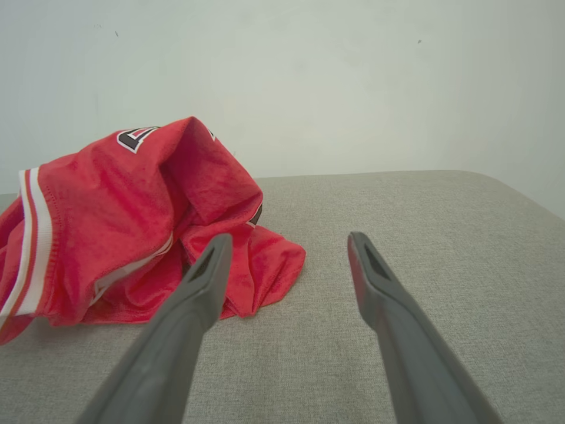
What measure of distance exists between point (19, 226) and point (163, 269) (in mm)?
100

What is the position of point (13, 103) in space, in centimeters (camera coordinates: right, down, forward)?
(-57.5, -23.1, 64.3)

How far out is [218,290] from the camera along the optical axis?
0.091 meters

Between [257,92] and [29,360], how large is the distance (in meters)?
0.550

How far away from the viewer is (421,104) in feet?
1.957

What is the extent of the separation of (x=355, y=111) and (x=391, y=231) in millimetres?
387

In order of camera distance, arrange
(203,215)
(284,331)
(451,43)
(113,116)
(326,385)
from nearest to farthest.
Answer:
(326,385), (284,331), (203,215), (451,43), (113,116)

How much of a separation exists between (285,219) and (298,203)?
47 millimetres

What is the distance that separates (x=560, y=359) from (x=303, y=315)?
0.584 feet

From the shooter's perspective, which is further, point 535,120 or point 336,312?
point 535,120

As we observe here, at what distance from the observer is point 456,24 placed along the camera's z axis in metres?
0.537

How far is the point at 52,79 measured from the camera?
0.619 meters

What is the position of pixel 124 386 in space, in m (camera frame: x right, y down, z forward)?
(-0.032, 0.035, 0.057)

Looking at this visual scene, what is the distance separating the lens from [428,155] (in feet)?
2.088

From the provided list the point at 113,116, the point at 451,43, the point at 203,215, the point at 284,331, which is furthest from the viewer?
the point at 113,116

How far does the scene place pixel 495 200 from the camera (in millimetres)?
366

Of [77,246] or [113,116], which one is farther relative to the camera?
[113,116]

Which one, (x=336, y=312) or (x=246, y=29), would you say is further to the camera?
(x=246, y=29)

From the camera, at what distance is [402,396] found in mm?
59

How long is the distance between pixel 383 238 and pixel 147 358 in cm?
26.4

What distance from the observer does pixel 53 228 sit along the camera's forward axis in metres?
0.204

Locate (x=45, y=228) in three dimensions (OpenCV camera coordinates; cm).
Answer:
(-16.2, 1.1, 20.3)

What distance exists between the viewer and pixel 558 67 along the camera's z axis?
550 millimetres
